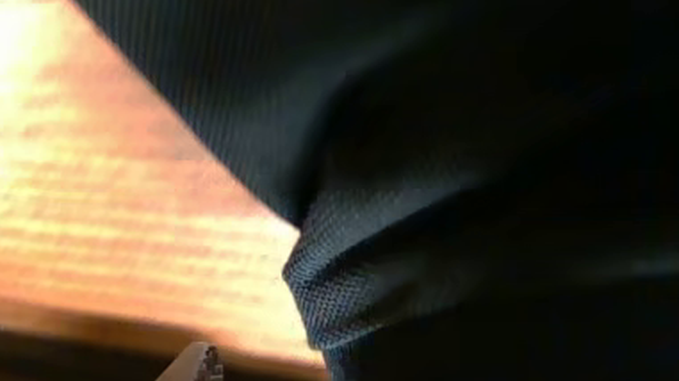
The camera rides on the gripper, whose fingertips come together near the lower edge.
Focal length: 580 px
gripper to the fabric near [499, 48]: go left or go right? Return JSON. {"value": "right"}
Please report the up or down distance, in the wrist camera image, between the gripper's pointing line and the fabric. In millimetres, please. Return JSON. Use signs: + is down. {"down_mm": -56}
